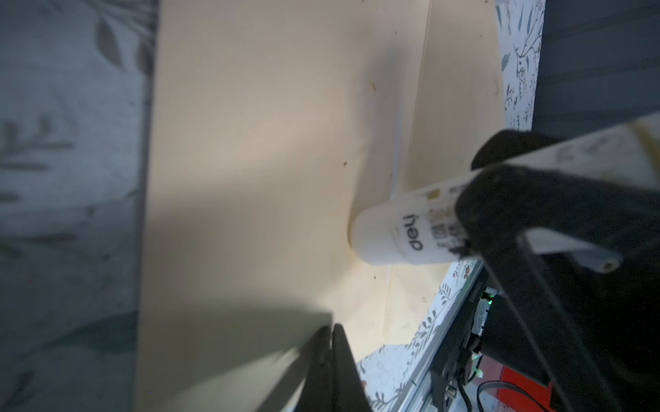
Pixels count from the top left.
* **camera range to the envelope located at (250, 143):** 6 cm
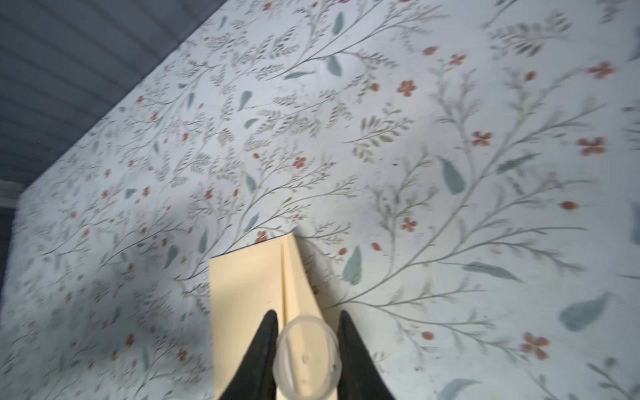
* **camera range to the spot at pixel (155, 206):** 35 cm
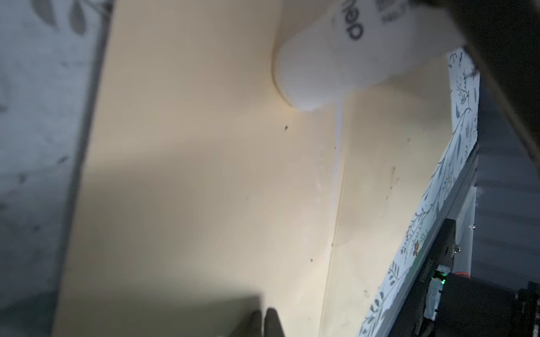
* **camera range to the glue stick located at (347, 53):** 7 cm
